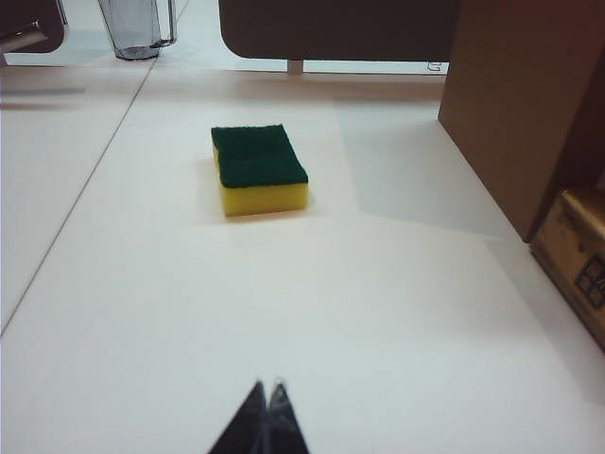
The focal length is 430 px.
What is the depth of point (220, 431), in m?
0.209
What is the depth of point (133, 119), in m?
0.476
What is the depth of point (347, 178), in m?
0.403
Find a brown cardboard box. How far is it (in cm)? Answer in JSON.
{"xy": [522, 113], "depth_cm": 33.7}
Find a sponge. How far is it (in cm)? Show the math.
Position in the image: (263, 177)
Endpoints: (219, 172), (299, 164)
Size in pixels = sqrt((299 - 219)**2 + (172 - 164)**2) = 80 px
True size ~ 6.7 cm
Distance = focal length * true size / size in pixels = 430 * 6.7 / 80 = 36.0 cm
